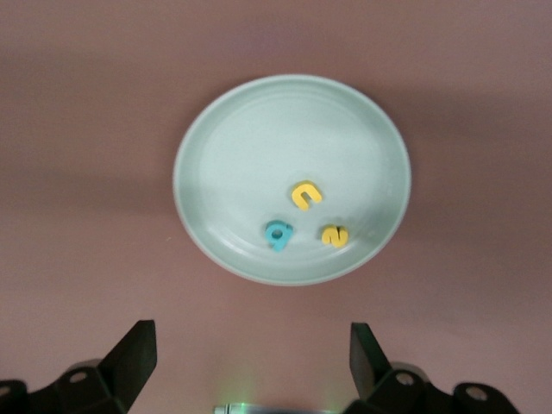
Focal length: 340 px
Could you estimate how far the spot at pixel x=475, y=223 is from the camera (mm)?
324 mm
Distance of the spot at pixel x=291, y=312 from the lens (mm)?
395 mm
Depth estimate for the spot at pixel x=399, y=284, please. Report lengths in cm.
36.6 cm
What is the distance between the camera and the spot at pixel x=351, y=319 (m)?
0.398 m
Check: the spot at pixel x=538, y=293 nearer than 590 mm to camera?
yes
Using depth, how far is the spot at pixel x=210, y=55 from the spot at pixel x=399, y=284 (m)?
0.295 m
